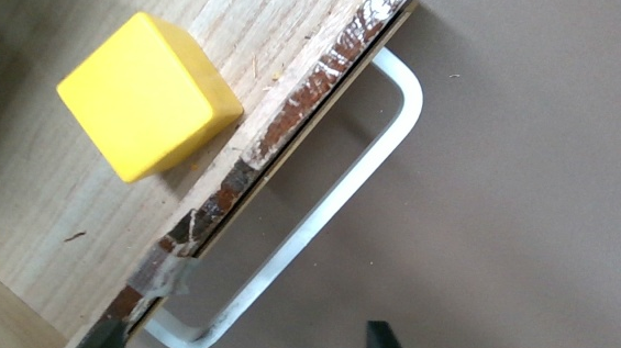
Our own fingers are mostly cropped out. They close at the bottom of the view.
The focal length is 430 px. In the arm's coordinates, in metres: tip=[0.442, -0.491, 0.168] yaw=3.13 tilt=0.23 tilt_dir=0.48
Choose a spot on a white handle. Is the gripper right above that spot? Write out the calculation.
White handle: pixel (345, 189)
Going straight down, the gripper lands at: (265, 294)
Gap right in the image ≈ 0.035 m
Gap up in the image ≈ 0.049 m
Image right, in the arm's axes = (cos(yaw), sin(yaw)) = (cos(3.13), sin(3.13)) = (-1.000, 0.012)
Image up, in the arm's axes = (-sin(yaw), cos(yaw)) = (-0.012, -1.000)
Move = gap right × image right + gap up × image up = 0.035 × (-1.000, 0.012) + 0.049 × (-0.012, -1.000) = (-0.036, -0.049) m
New position = tip + move = (0.442, -0.491) + (-0.036, -0.049) = (0.406, -0.540) m
Distance to move = √((-0.036)² + (-0.049)²) = 0.061 m
Lined up (within 0.02 m)? 0.061 ≥ 0.02, so no
